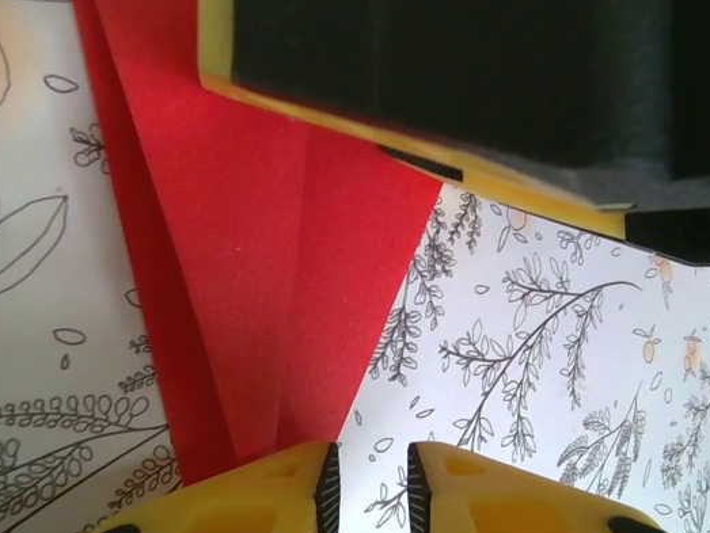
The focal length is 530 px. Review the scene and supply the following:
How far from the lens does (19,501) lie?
0.252 feet

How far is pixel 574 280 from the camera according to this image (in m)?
0.17

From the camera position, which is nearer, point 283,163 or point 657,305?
point 283,163

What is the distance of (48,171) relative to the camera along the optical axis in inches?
3.29

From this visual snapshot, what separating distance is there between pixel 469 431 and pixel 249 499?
7.9 cm

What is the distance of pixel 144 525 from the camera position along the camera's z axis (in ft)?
0.21

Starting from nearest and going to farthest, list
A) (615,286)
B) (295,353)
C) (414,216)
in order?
(295,353)
(414,216)
(615,286)

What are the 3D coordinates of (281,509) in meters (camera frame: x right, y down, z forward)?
(-0.009, 0.031, 0.068)

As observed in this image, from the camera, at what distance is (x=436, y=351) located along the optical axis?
0.13 m

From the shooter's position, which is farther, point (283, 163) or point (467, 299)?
point (467, 299)

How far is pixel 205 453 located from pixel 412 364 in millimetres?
52

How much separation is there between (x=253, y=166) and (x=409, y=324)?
0.171 ft

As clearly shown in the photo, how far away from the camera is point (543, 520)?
0.07 meters

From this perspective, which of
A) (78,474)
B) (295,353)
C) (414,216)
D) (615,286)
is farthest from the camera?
(615,286)

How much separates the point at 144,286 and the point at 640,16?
80mm

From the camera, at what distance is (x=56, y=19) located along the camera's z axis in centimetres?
8.6

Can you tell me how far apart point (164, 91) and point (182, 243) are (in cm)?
2.7

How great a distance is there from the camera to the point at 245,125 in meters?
0.10

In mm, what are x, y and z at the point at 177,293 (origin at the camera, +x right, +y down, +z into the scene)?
(-31, 5, 93)

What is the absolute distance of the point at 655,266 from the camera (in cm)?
20.6

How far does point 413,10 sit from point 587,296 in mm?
154

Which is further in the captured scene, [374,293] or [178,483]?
[374,293]

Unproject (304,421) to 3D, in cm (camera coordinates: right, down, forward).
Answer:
(-1.0, 3.1, 10.5)
